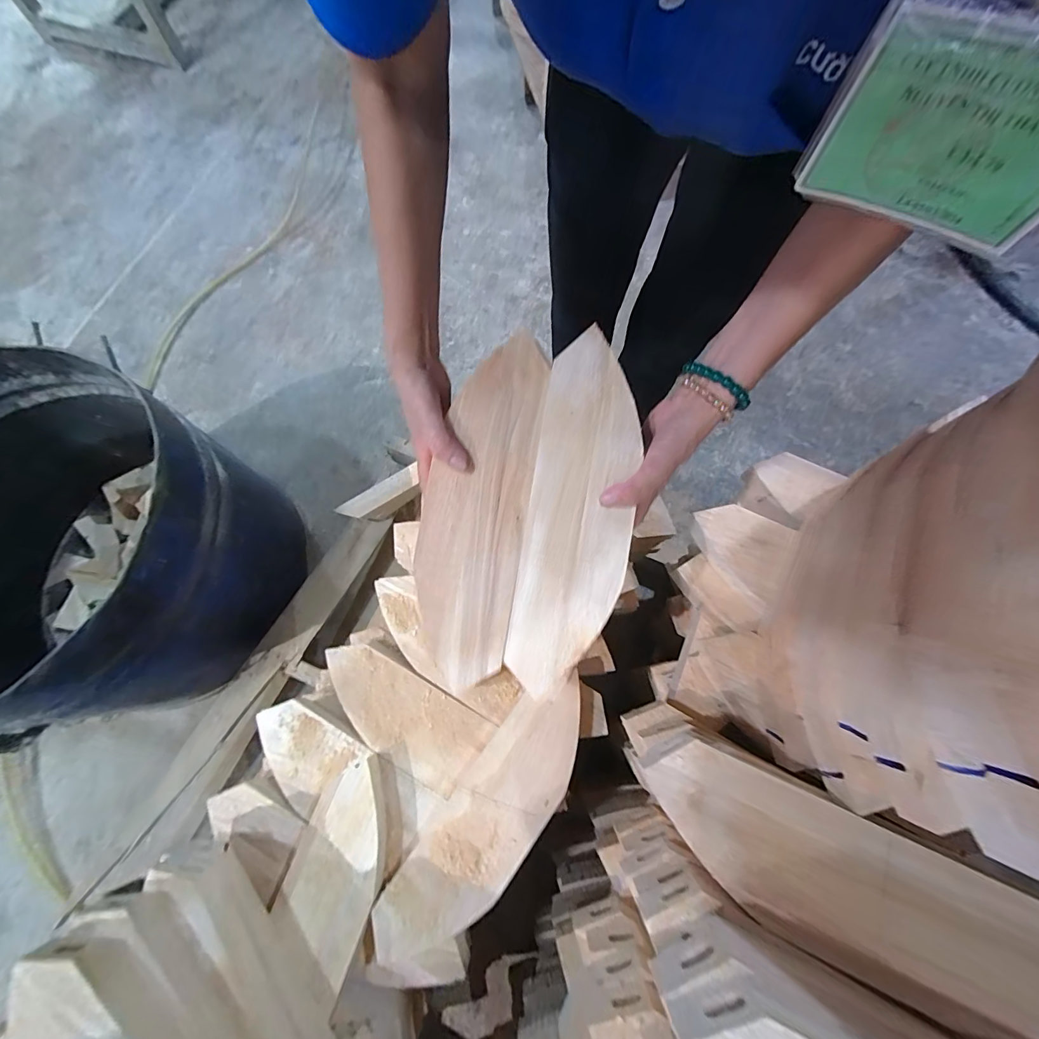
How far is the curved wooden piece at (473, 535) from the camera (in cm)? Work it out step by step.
Edge pixels: (512, 335), (454, 694)
Real size ≈ 33.1 cm
Size in pixels = sqrt((512 - 454)^2 + (694 - 335)^2) = 364 px
Focal length ≈ 440 px
Depth = focal length * real size / size in pixels = 440 * 33.1 / 364 = 40.0 cm
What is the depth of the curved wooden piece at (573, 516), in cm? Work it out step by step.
Edge pixels: (594, 326), (535, 700)
Real size ≈ 33.8 cm
Size in pixels = sqrt((594 - 535)^2 + (700 - 326)^2) = 379 px
Depth = focal length * real size / size in pixels = 440 * 33.8 / 379 = 39.2 cm
